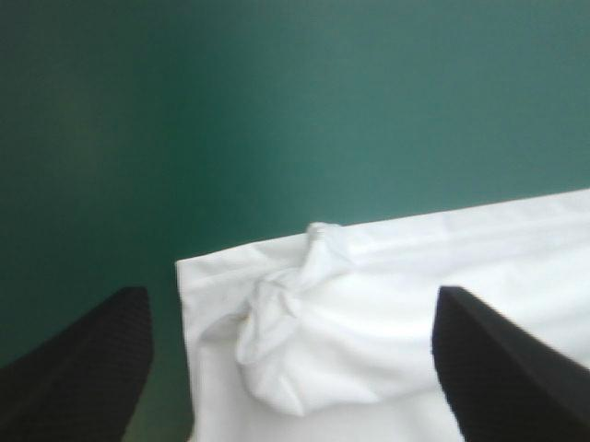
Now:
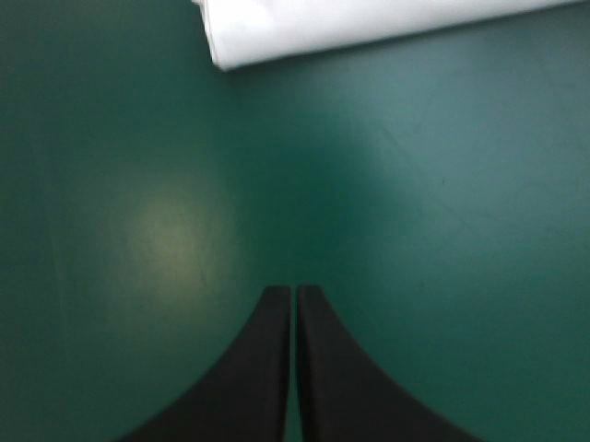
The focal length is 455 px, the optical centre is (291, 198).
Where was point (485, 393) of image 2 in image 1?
out of view
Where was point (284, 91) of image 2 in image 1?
out of view
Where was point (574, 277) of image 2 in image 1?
out of view
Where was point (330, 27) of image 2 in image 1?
out of view
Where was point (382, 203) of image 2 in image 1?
out of view
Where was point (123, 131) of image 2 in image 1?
out of view
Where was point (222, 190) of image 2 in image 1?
out of view
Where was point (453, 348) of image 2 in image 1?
out of view
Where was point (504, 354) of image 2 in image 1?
out of view
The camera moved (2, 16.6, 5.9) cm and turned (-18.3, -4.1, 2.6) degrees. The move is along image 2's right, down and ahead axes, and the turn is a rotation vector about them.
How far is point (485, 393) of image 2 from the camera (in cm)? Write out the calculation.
Match in image 1: out of view, so can't triangulate
Depth by eye ≈ 24.7 cm
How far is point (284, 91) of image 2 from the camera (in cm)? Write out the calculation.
Match in image 1: out of view, so can't triangulate
Depth by eye ≈ 24.3 cm
